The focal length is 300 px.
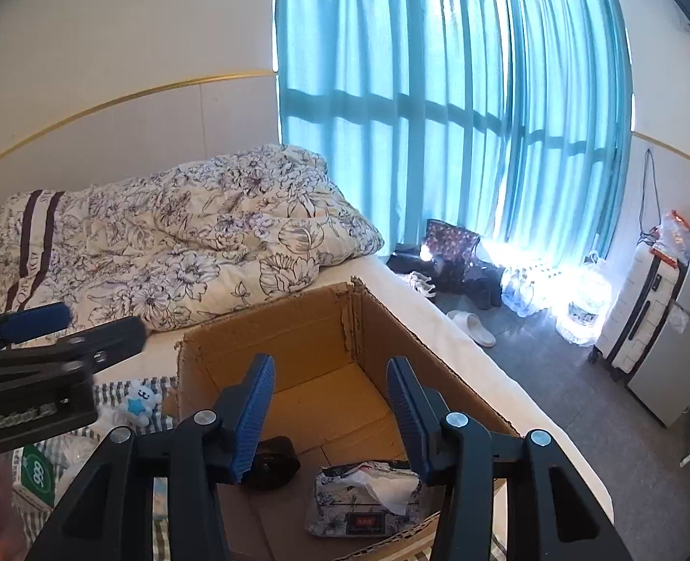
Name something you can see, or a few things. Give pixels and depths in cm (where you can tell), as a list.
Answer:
- green-white carton (36, 477)
- white-blue plush toy (142, 397): 33.2 cm
- floral tissue pack (366, 501)
- open cardboard box (284, 337): 35.6 cm
- suitcase (640, 308)

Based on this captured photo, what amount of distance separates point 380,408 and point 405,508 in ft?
0.526

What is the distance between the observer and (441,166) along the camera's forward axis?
1.723m

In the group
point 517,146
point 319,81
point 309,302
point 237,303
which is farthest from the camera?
point 517,146

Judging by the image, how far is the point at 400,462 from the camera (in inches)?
10.41

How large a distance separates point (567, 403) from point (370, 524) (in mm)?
1259

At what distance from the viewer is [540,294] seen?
140.3 cm

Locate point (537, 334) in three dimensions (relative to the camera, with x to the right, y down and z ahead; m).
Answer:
(1.059, 0.292, 1.370)

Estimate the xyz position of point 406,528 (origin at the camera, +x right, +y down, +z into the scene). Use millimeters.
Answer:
(64, 243, 213)

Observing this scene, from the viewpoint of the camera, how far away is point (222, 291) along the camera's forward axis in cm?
52.7

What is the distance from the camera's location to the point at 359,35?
109.9 cm

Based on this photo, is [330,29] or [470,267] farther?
[470,267]

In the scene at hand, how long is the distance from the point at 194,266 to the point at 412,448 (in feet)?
1.931

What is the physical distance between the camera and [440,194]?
72.52 inches

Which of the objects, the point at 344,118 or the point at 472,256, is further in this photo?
the point at 472,256

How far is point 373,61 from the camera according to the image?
3.941 feet

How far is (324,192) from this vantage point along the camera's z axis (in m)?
0.731

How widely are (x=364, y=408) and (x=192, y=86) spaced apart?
1.276 metres
